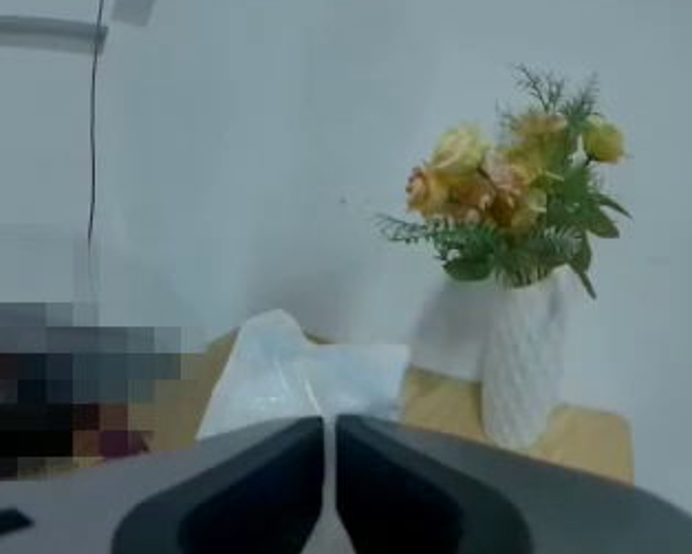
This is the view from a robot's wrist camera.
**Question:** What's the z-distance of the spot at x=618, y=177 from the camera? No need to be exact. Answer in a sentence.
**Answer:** The image puts the spot at x=618, y=177 at a depth of 10 inches.

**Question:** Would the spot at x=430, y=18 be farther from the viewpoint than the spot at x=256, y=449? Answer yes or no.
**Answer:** Yes.

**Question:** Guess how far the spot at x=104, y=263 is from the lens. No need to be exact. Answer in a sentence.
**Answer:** The camera is separated from the spot at x=104, y=263 by 30 inches.

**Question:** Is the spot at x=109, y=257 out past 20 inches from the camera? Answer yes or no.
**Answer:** Yes.

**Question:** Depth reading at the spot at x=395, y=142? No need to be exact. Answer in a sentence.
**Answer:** The distance between the camera and the spot at x=395, y=142 comes out to 15 inches.

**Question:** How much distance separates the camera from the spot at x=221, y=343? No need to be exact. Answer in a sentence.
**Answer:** The distance between the camera and the spot at x=221, y=343 comes out to 21 inches.

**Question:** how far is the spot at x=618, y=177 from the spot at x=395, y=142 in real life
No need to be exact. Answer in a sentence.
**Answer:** The straight-line distance between the spot at x=395, y=142 and the spot at x=618, y=177 is 10 inches.

